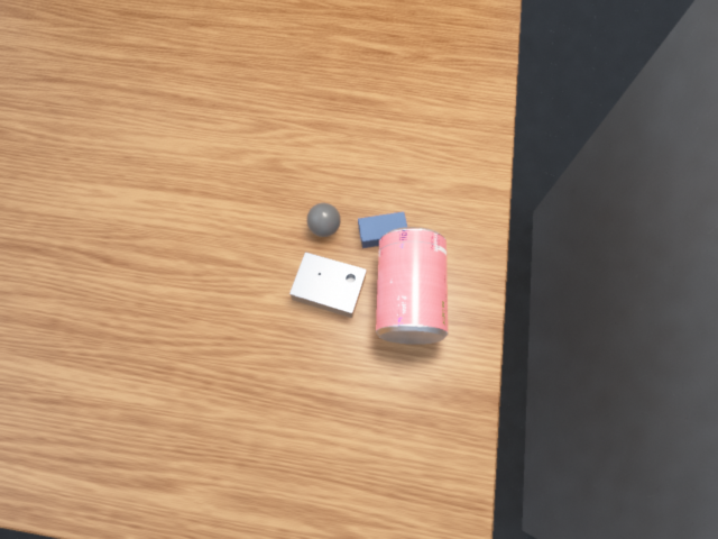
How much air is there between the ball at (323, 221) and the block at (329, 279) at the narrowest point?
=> 3 centimetres
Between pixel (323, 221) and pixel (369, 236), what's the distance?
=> 6 centimetres
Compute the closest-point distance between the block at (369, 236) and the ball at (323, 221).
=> 2 centimetres
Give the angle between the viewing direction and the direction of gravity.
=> 20 degrees
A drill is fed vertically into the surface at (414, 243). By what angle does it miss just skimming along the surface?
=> 87 degrees
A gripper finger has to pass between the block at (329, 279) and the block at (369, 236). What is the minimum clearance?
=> 3 centimetres
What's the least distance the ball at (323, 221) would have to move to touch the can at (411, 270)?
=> 5 centimetres
